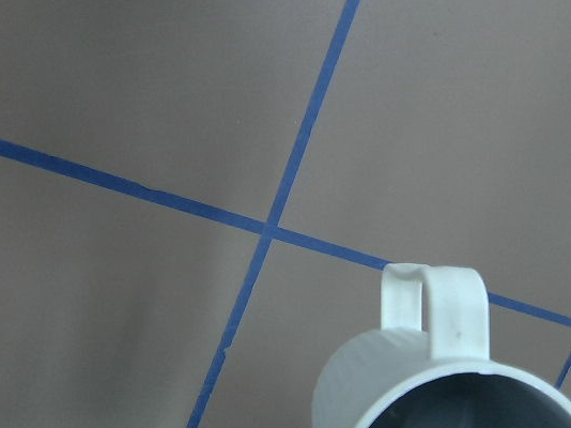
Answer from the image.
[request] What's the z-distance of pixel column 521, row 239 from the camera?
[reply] 18.5 in.
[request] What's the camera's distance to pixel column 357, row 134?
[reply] 15.2 in.
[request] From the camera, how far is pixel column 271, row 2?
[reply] 13.3 in.
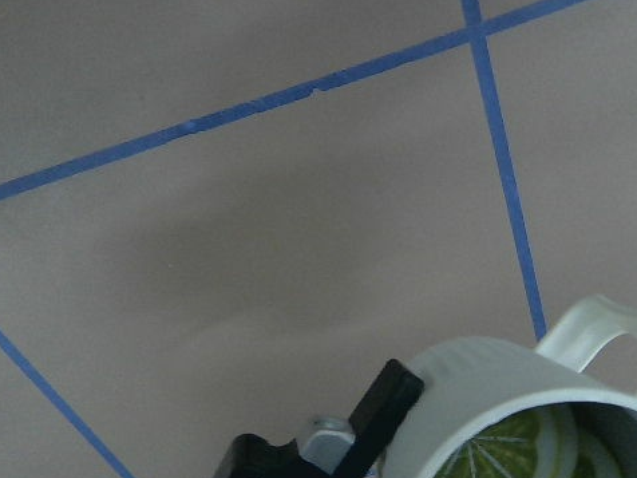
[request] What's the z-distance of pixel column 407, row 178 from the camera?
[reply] 16.6 in.
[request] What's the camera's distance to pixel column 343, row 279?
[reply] 18.6 in.
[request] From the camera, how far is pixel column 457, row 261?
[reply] 18.4 in.
